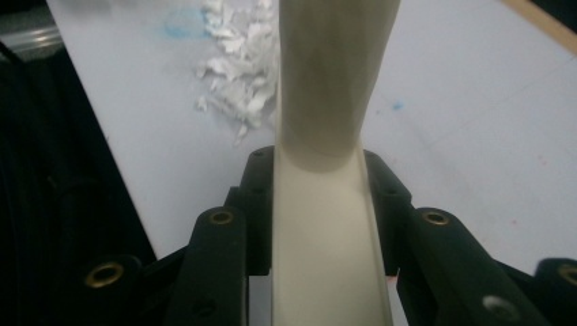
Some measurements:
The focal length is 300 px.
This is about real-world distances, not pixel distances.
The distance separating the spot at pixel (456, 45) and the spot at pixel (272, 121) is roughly 24 centimetres.
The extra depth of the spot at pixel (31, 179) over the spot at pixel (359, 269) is 15 centimetres.
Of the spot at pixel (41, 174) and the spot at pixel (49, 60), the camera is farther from the spot at pixel (49, 60).
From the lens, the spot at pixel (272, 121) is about 24 centimetres away.
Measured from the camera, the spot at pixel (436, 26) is 34 centimetres away.
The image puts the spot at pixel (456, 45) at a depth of 33 centimetres.
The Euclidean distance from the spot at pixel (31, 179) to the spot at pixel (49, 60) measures 17 centimetres.
